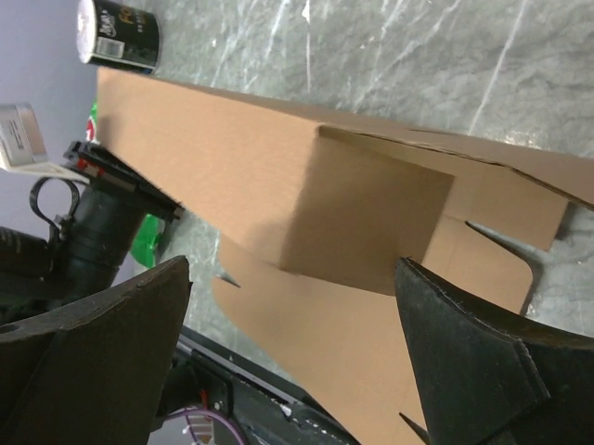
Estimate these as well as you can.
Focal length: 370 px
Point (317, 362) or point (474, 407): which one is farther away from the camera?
point (317, 362)
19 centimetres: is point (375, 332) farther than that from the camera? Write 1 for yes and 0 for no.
1
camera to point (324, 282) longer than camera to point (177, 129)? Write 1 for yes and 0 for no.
1
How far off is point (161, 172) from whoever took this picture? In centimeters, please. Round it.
21 centimetres
